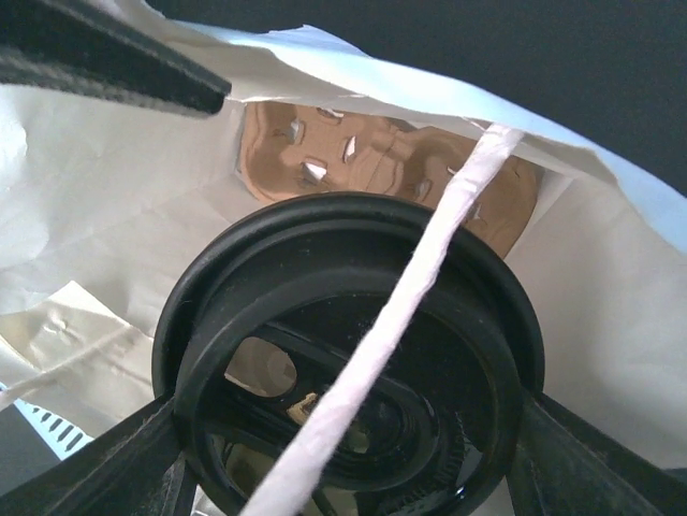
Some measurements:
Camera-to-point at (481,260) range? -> Approx. 0.086 metres.
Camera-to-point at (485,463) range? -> Approx. 0.083 metres.
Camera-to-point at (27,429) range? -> Approx. 0.360 metres.
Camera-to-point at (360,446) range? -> Approx. 0.091 metres.
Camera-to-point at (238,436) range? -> Approx. 0.084 metres.
